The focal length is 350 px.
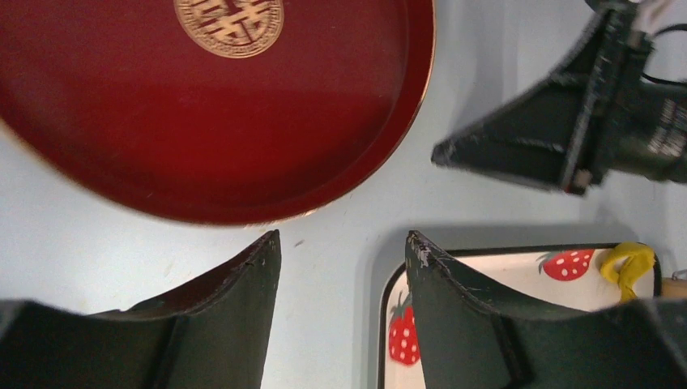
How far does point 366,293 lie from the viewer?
11.07 inches

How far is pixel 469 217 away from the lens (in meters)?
0.315

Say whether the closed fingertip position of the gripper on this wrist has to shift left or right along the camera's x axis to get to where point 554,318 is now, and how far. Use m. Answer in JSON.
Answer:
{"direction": "right", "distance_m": 0.028}

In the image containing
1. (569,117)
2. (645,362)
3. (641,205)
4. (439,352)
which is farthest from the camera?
(641,205)

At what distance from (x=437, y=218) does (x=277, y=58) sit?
0.600 feet

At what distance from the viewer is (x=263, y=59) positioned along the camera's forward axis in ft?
0.811

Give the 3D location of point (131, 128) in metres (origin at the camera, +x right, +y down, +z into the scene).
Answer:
(-0.136, -0.042, 0.219)

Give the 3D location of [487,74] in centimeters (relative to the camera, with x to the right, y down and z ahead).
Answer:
(12.9, -11.0, 31.7)

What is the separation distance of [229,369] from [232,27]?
8.97 inches

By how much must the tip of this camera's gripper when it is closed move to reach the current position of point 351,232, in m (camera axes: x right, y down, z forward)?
(0.006, 0.011, 0.126)

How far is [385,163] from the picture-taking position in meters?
0.284

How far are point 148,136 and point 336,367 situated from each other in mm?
217

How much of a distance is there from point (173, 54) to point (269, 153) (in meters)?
0.089

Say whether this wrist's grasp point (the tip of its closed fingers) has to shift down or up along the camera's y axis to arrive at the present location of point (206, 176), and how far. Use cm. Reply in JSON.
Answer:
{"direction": "up", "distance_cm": 3.2}

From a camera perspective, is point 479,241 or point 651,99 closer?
point 651,99

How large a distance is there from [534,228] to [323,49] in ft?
0.856

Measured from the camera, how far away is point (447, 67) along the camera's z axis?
0.302 m

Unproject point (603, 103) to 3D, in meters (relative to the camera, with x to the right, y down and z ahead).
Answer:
(0.140, -0.050, 0.187)

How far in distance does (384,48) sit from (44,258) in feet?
0.886

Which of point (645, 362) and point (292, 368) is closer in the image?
point (645, 362)

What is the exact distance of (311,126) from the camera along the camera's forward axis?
0.260 meters

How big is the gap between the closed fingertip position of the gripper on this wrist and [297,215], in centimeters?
9.3

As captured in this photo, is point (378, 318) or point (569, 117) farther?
point (378, 318)

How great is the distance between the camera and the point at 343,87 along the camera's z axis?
0.267 metres

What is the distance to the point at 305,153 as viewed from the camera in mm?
259

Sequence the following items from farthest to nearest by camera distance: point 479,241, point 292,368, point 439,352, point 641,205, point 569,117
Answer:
point 641,205, point 479,241, point 292,368, point 569,117, point 439,352

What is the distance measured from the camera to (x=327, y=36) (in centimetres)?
26.2
